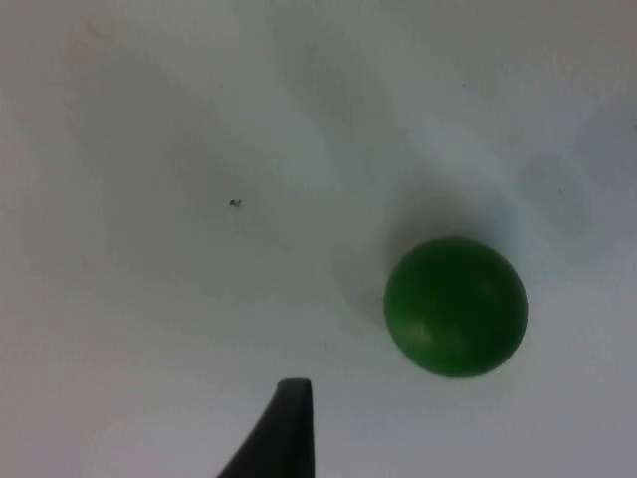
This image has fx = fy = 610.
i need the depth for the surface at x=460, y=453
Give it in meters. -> 0.218
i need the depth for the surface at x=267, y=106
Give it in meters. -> 0.199
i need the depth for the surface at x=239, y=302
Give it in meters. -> 0.209
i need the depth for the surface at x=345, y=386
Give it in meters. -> 0.214
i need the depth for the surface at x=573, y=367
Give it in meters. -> 0.214
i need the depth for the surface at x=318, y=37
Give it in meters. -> 0.197
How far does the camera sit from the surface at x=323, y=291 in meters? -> 0.208
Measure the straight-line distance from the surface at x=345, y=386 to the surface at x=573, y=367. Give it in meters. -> 0.079
